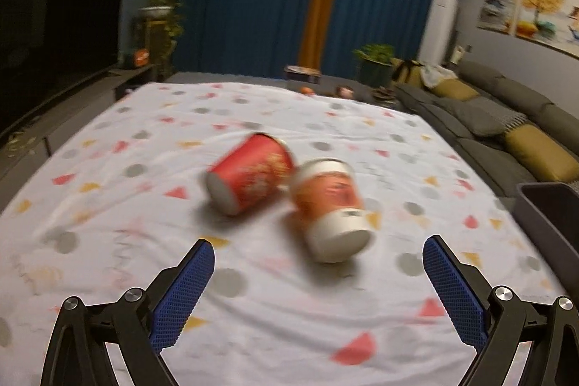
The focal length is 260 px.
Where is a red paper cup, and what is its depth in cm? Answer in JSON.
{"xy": [254, 168], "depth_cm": 24.4}
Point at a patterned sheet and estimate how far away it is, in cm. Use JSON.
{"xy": [290, 348], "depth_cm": 15.2}
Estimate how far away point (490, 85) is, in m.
2.078
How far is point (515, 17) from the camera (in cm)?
178.7
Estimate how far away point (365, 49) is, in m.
1.408
